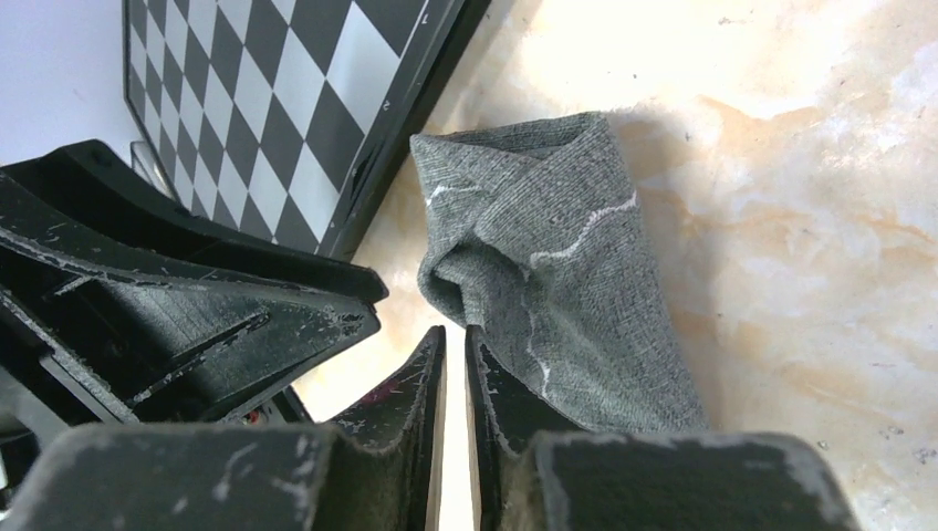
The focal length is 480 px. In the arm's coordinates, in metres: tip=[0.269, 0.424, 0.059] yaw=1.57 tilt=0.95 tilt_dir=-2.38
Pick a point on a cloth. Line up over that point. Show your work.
Cloth: pixel (539, 271)
Spot straight below the gripper: (536, 305)
Offset right in the picture ≈ 0.018 m
Offset up in the picture ≈ 0.021 m
Picture right, in the arm's axes = (cos(yaw), sin(yaw)) = (cos(1.57), sin(1.57)) = (0.001, 1.000)
Picture up, in the arm's axes = (-sin(yaw), cos(yaw)) = (-1.000, 0.001)
Move = offset right × picture right + offset up × picture up = 0.018 × (0.001, 1.000) + 0.021 × (-1.000, 0.001) = (-0.021, 0.018) m
Target = tip + move = (0.269, 0.424) + (-0.021, 0.018) = (0.248, 0.442) m
Distance to move = √((-0.021)² + 0.018²) = 0.028 m
Lined up before the move (within 0.02 m)? 0.028 ≥ 0.02, so no
